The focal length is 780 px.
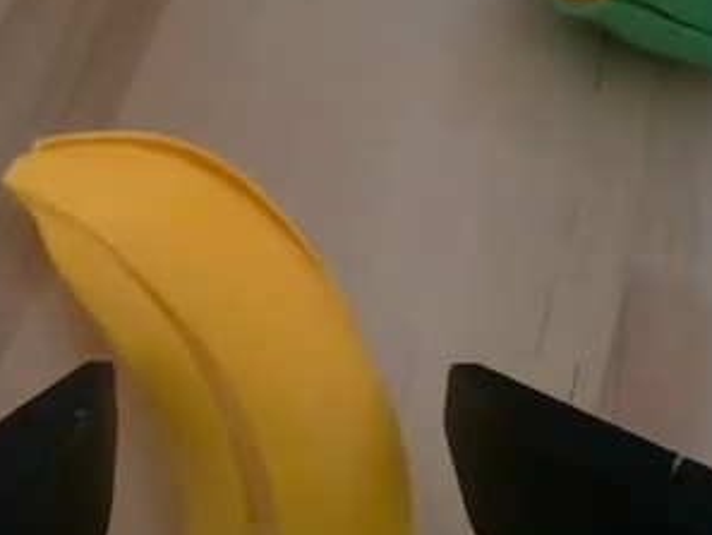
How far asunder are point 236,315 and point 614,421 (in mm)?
88

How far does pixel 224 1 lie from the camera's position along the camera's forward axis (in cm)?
16.1

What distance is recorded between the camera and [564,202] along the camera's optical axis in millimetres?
176

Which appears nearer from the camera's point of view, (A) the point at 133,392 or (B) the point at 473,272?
(A) the point at 133,392

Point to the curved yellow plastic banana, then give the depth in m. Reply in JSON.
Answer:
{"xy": [233, 430], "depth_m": 0.111}

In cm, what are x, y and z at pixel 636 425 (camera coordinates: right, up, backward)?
(5.4, -3.1, -16.4)

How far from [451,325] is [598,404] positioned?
33 mm

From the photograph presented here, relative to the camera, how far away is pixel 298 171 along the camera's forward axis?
0.505 feet

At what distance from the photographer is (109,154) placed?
0.394 feet

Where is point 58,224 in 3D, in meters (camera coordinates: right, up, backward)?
(-0.047, 0.007, -0.116)

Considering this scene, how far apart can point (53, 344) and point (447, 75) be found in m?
0.103

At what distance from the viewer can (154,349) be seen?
0.376 ft

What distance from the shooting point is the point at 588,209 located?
0.178m

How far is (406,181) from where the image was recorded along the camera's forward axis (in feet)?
0.534

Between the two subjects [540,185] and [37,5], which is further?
[540,185]

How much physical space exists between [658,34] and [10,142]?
0.135 m

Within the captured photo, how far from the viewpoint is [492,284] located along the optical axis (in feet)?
0.533

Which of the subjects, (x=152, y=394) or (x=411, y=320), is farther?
(x=411, y=320)
